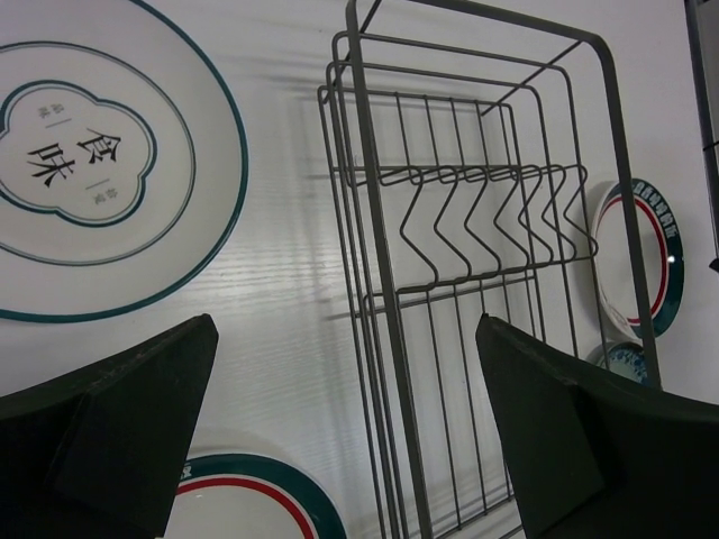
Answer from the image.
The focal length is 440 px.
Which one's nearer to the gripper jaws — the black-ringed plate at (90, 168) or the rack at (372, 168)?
I'd say the rack.
